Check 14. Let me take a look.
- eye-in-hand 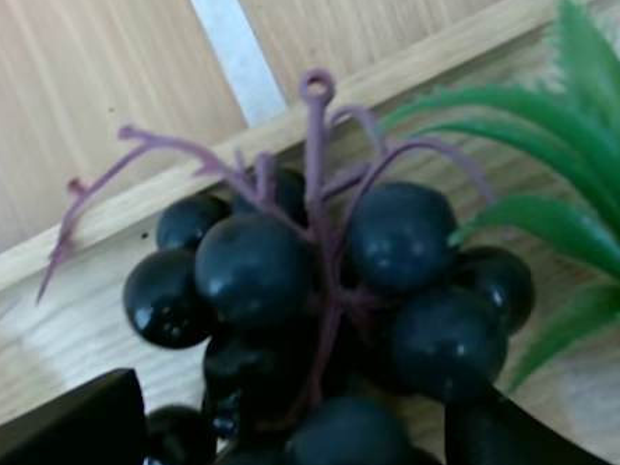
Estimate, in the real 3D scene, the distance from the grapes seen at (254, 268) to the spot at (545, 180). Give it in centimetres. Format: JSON {"result_cm": 7.4}
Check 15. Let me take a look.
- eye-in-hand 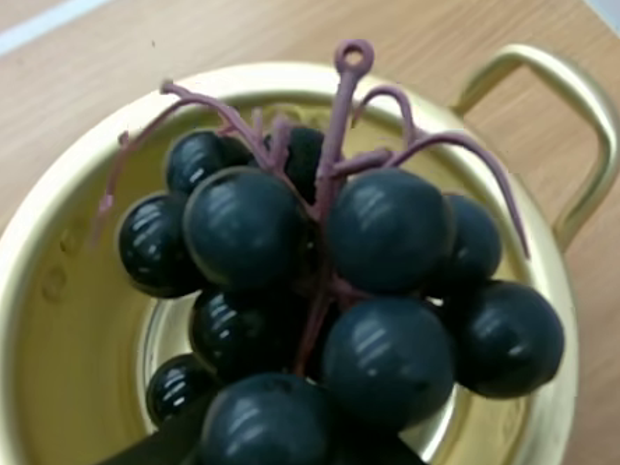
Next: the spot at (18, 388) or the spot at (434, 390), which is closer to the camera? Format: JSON {"result": "spot at (434, 390)"}
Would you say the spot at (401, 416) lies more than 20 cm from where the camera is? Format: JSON {"result": false}
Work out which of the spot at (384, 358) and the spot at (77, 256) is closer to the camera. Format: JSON {"result": "spot at (384, 358)"}
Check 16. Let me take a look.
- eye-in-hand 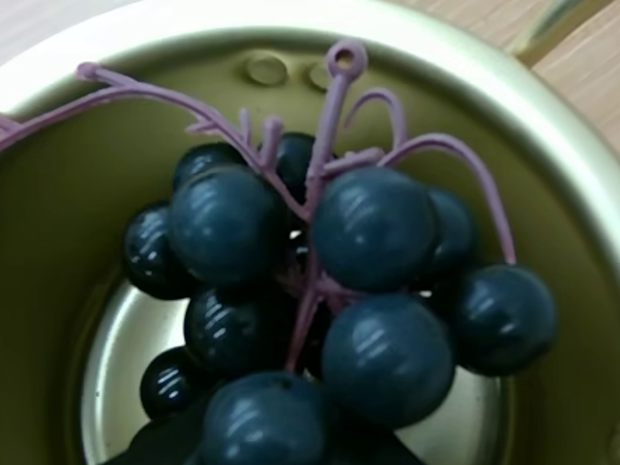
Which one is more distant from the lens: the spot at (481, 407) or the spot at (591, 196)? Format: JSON {"result": "spot at (481, 407)"}
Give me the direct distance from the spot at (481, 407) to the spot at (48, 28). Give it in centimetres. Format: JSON {"result_cm": 18.7}
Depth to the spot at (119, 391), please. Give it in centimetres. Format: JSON {"result_cm": 15.7}
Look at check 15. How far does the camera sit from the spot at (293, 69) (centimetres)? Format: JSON {"result_cm": 17.6}
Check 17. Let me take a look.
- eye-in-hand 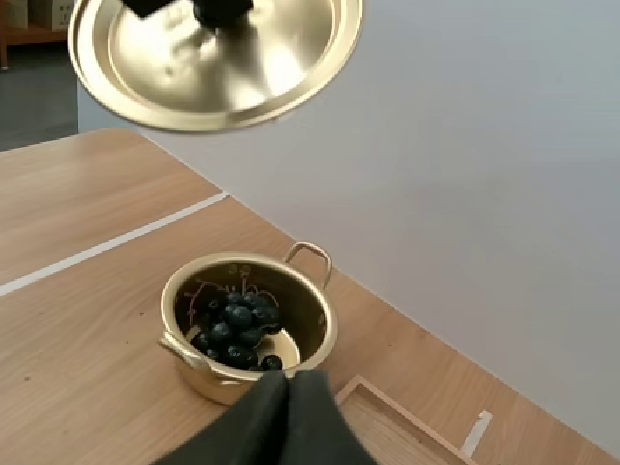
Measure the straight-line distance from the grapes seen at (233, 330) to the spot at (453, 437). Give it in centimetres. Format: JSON {"result_cm": 24.8}
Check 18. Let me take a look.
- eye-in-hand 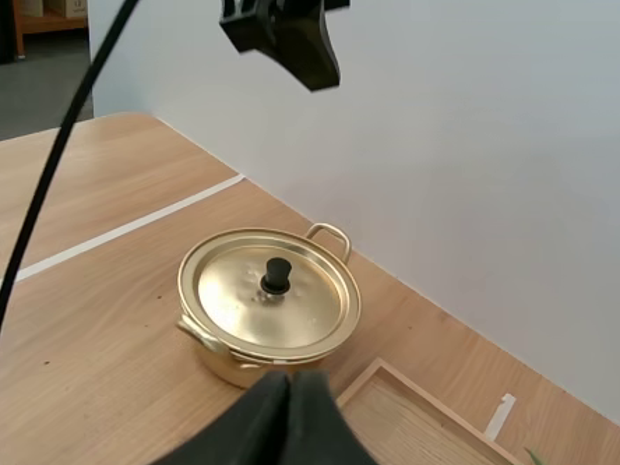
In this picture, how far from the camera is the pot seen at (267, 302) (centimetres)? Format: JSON {"result_cm": 49.6}
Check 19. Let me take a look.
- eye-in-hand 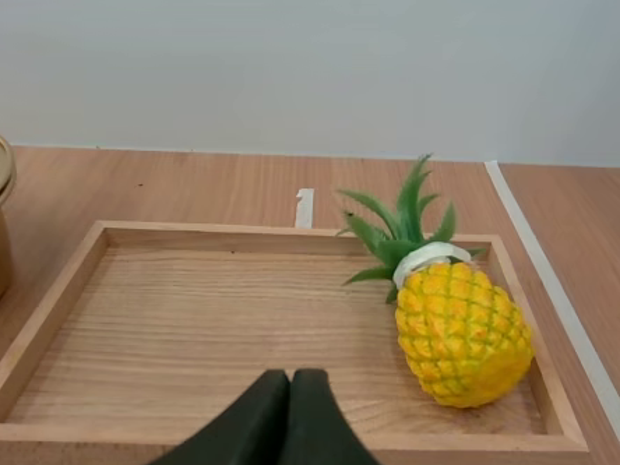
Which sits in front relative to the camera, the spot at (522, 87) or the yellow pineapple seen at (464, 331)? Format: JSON {"result": "yellow pineapple seen at (464, 331)"}
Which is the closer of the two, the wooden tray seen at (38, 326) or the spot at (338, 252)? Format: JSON {"result": "wooden tray seen at (38, 326)"}
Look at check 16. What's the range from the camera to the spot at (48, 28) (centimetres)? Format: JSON {"result_cm": 19.5}
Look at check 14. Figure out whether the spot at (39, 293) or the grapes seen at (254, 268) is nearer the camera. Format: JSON {"result": "grapes seen at (254, 268)"}
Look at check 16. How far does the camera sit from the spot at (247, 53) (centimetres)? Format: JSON {"result_cm": 11.6}
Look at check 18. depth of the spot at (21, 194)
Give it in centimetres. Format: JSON {"result_cm": 64.2}
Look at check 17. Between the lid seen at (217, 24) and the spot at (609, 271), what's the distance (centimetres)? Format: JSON {"result_cm": 41.9}
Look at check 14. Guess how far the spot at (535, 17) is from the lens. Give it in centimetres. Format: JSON {"result_cm": 10.6}
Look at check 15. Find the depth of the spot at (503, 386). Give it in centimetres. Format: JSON {"result_cm": 9.4}
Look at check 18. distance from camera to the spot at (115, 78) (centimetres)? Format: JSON {"result_cm": 87.2}
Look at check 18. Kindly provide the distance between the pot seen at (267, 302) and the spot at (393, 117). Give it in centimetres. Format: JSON {"result_cm": 24.9}
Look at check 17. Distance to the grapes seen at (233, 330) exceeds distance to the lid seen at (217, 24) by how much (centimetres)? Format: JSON {"result_cm": 18.5}
